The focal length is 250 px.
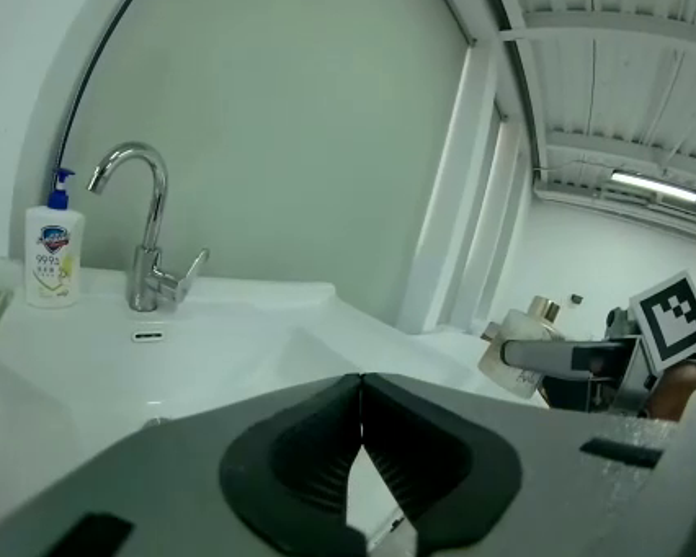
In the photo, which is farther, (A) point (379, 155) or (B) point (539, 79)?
(B) point (539, 79)

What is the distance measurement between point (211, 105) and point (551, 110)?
312.8cm

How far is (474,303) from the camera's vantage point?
2118mm

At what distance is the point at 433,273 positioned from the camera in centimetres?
137.5

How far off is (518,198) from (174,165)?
332.0 cm

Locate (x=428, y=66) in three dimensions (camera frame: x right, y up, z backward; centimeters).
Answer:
(42.2, 110.6, -98.2)

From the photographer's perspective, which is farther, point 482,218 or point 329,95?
point 482,218

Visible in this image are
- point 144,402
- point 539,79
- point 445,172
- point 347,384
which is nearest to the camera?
point 347,384

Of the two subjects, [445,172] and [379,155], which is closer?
[379,155]

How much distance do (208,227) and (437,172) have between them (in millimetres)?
1266

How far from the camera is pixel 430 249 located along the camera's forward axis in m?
1.387

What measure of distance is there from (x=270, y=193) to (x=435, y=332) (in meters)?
1.295

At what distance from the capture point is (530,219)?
326.8 cm

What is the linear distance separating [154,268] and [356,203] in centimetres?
74.1

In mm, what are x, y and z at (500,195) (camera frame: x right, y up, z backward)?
(1431, 760, -1993)

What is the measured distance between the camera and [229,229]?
62.1 cm

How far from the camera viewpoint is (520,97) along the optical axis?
5.469 ft

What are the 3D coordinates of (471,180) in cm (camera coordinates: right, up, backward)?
(73.7, 57.6, -130.0)

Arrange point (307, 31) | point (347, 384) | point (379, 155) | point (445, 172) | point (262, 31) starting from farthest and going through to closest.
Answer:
point (445, 172) → point (379, 155) → point (307, 31) → point (262, 31) → point (347, 384)

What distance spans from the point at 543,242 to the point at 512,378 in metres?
4.160

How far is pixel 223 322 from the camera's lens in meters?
0.446

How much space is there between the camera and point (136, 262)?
336mm

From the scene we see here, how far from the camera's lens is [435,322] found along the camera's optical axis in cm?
152.3
